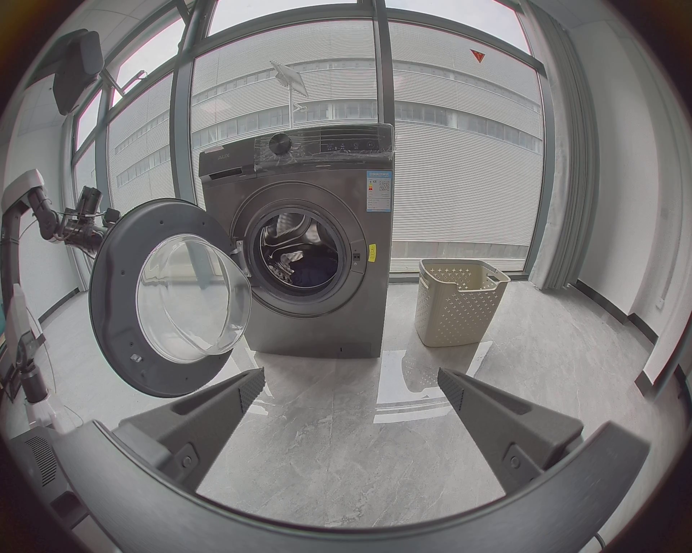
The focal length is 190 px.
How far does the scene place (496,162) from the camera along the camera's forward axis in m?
0.99

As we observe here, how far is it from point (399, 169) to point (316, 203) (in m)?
0.86

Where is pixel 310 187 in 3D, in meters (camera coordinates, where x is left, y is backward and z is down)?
(0.097, -0.470, -0.241)

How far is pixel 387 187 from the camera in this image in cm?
46.3

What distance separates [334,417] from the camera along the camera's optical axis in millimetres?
537

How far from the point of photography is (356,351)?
733 millimetres

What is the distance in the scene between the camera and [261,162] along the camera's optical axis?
1.417 feet

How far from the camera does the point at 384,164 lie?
43.5 centimetres

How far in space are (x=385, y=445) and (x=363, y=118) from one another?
1604mm

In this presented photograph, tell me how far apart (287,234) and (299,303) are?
239mm

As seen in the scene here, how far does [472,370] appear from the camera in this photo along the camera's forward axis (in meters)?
0.65

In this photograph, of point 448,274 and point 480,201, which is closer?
point 448,274

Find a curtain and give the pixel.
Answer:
[570,180]

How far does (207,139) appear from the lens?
0.99m

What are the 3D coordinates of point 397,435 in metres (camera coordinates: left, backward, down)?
(-0.162, -0.467, 0.499)

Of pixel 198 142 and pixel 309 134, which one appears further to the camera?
pixel 198 142

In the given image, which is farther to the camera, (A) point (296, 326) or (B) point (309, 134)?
(A) point (296, 326)

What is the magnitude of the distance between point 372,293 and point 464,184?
1.12 m
